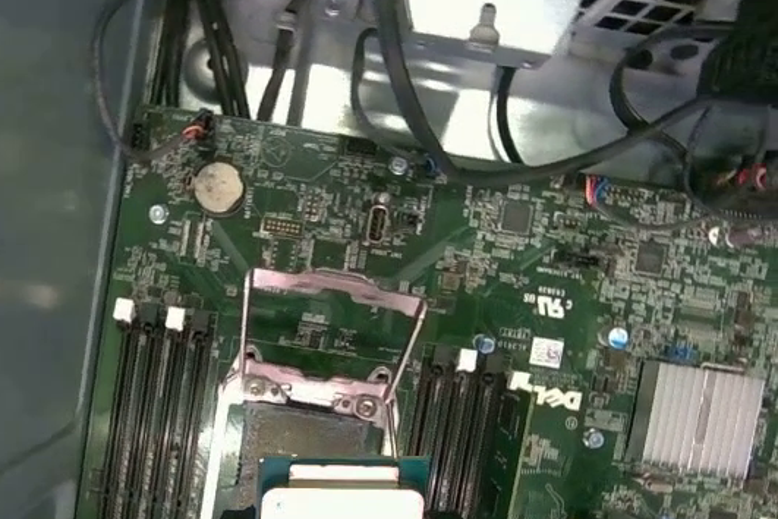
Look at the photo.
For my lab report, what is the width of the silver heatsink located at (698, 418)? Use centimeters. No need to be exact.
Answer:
about 5 cm
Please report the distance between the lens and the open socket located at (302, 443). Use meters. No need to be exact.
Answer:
about 0.24 m
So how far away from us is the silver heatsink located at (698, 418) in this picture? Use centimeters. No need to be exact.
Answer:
about 23 cm
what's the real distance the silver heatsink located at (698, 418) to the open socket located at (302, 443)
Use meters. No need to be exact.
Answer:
about 0.16 m
